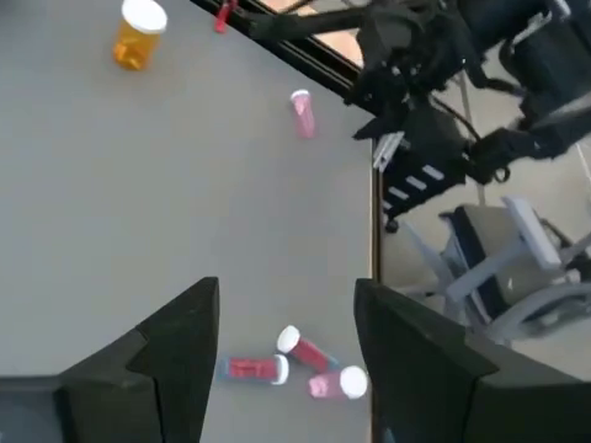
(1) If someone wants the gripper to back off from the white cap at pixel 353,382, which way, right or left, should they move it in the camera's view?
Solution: left
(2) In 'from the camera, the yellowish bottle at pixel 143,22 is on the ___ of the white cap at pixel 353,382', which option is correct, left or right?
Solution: left
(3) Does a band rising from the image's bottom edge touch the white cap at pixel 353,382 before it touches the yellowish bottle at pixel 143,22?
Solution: yes
